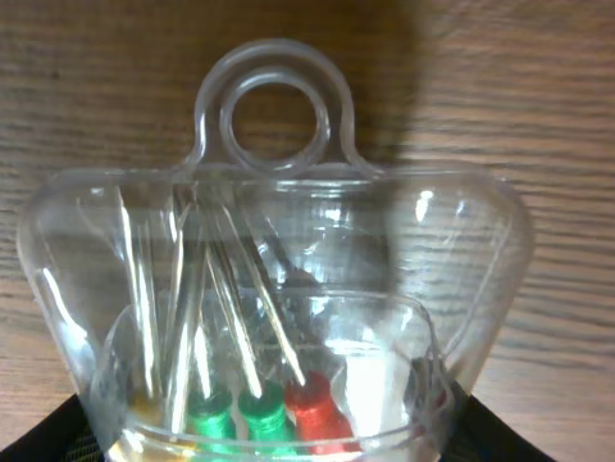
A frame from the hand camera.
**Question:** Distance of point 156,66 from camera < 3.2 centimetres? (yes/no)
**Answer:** no

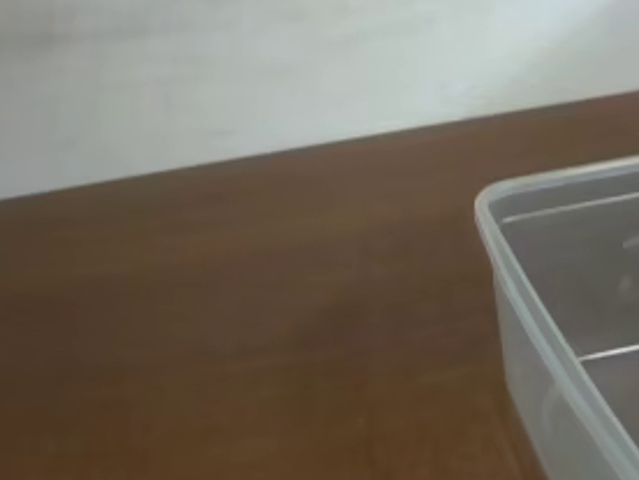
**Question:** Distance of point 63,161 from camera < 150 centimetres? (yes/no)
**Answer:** yes

